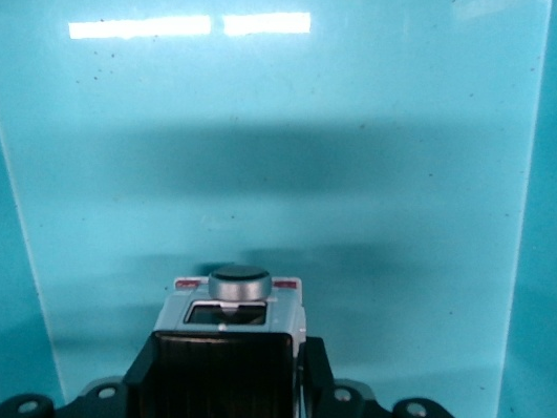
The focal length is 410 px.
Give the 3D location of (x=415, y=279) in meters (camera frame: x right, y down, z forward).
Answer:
(0.063, 0.033, 0.189)

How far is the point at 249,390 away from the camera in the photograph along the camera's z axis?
0.126 m

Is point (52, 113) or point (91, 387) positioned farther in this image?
point (52, 113)

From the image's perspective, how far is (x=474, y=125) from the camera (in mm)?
169

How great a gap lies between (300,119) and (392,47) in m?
0.044

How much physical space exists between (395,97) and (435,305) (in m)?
0.099

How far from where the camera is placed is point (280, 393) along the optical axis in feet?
0.413

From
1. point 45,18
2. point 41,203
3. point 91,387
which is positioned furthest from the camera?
point 41,203

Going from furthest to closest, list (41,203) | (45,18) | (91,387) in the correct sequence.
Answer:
(41,203)
(45,18)
(91,387)

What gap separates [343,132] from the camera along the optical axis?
0.167 metres

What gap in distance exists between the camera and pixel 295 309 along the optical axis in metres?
0.139

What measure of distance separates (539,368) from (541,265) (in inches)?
1.84

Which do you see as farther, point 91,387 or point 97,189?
point 97,189

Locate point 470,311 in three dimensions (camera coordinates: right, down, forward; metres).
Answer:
(0.092, 0.049, 0.196)

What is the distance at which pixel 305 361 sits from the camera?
0.136m

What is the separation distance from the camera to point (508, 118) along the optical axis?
169 millimetres

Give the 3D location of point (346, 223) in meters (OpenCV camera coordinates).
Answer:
(0.030, 0.006, 0.178)

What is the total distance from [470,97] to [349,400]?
0.413ft

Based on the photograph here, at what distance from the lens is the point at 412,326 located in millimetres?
196

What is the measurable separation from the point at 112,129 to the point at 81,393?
97 millimetres

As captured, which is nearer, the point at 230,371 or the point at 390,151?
the point at 230,371

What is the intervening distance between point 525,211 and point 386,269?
65mm

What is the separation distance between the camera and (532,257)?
0.180 meters
